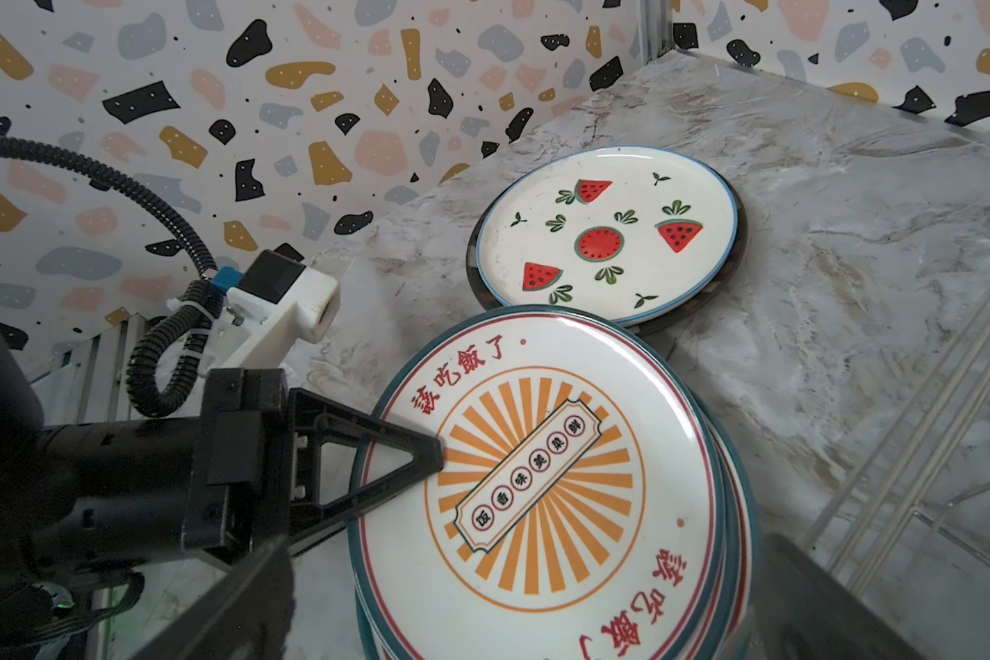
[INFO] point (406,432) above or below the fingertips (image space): above
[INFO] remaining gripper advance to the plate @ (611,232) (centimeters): 30
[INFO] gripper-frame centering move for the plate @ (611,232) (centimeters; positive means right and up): (8, -4)
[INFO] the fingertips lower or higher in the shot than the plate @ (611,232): lower
